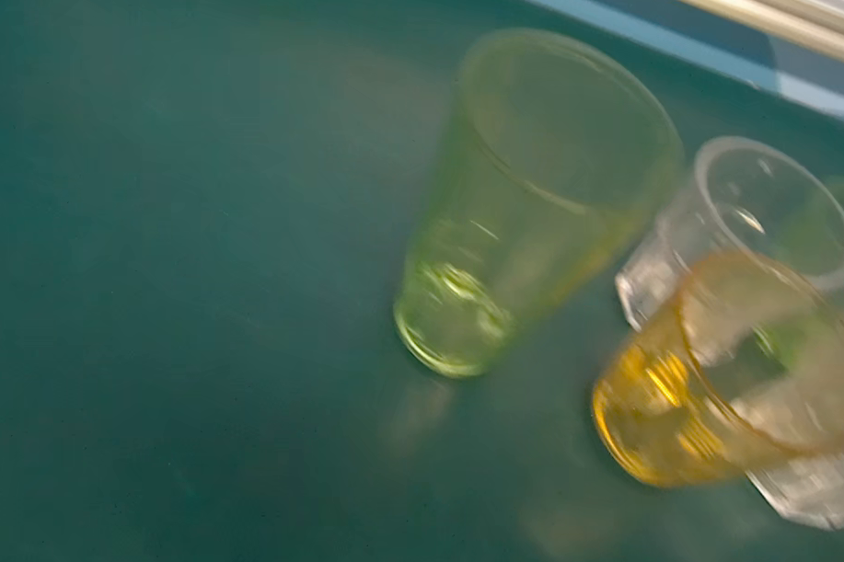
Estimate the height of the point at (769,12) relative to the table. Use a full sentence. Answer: Relative to the table, the height of the point at (769,12) is 6.1 cm.
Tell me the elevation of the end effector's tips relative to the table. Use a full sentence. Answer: To bring its tips level with the table, the hand must descend 16.5 cm.
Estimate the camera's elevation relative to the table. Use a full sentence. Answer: The lens's height over the table is 26.8 cm.
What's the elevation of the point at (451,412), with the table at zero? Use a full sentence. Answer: Measured up from the table, the point at (451,412) is at 0.0 cm.
